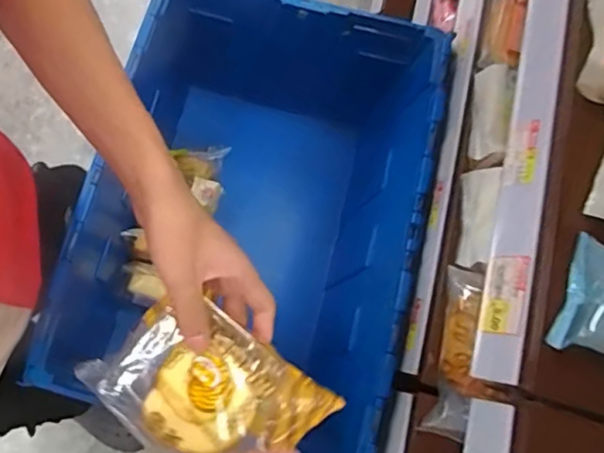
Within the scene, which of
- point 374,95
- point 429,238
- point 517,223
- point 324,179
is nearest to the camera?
point 517,223

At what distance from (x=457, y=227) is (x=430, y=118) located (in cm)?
15.0

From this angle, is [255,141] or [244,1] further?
[255,141]

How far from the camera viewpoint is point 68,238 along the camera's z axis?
68.6 cm

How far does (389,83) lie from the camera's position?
925 mm

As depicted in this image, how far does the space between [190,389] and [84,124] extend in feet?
0.692

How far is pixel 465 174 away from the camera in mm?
769

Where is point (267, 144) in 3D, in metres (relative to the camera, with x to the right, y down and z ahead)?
(-0.069, -0.152, 1.074)

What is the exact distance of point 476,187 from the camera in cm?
75.8

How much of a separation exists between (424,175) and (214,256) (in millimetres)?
405

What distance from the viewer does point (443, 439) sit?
69.7 cm

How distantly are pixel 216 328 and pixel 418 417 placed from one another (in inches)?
14.26

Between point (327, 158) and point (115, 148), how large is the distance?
26.30 inches

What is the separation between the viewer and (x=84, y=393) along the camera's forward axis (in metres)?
0.677

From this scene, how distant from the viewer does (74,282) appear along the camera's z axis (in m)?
0.933

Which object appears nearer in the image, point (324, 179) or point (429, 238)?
point (429, 238)

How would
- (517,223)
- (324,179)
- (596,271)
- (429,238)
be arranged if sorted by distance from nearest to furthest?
(596,271)
(517,223)
(429,238)
(324,179)

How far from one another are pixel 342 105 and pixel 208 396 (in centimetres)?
67.2

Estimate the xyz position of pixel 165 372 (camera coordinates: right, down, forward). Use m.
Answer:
(-0.102, 0.107, 0.429)

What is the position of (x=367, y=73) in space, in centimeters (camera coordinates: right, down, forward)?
(9.3, -23.6, 92.9)

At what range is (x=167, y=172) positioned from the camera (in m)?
0.411

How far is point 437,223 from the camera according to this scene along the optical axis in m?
0.791

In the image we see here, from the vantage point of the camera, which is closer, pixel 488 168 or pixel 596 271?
pixel 596 271
